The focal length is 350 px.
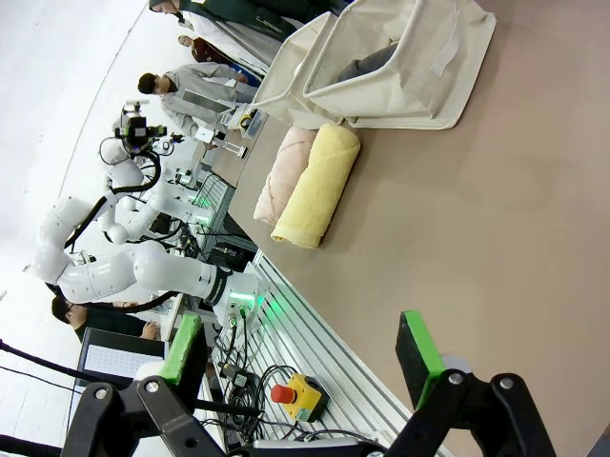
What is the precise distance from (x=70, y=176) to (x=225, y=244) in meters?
3.66

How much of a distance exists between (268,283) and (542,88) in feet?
3.00

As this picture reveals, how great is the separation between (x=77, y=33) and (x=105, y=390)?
5.87 metres

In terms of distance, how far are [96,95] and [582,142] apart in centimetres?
553.4

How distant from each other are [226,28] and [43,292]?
4138 millimetres

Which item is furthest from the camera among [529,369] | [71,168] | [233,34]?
[71,168]

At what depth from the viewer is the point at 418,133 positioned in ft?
1.54

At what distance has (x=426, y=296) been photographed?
37.0 centimetres

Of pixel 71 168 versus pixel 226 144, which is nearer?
pixel 226 144

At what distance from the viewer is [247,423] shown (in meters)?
0.84

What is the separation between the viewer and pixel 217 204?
2141 mm

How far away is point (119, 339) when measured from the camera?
3.980ft

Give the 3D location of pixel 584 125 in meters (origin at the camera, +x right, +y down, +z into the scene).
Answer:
(0.276, -0.108, 0.250)

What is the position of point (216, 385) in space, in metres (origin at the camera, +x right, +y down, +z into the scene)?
(-0.307, 0.517, 1.085)

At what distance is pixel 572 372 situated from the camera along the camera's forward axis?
20.3 centimetres

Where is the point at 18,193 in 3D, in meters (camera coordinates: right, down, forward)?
(-4.256, -0.603, 3.819)

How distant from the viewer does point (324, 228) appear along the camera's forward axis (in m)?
0.58

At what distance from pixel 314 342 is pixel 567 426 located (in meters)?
0.61

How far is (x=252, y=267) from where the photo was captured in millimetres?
1196

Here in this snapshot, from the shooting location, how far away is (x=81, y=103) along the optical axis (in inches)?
160.47

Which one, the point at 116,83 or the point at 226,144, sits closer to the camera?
the point at 226,144

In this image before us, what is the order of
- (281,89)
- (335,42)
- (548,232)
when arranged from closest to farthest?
1. (548,232)
2. (335,42)
3. (281,89)

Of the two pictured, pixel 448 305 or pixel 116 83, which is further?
pixel 116 83
